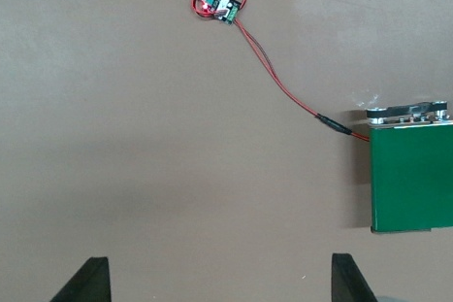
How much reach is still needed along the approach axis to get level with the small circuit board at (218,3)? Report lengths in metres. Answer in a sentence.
To be level with the small circuit board at (218,3), the gripper must still advance 0.401 m.
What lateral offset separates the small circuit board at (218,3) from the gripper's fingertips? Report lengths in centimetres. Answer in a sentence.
The lateral move that lines the hand up with the small circuit board at (218,3) is 3.1 cm left.
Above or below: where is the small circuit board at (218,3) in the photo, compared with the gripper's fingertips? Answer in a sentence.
In the photo, the small circuit board at (218,3) is above the gripper's fingertips.
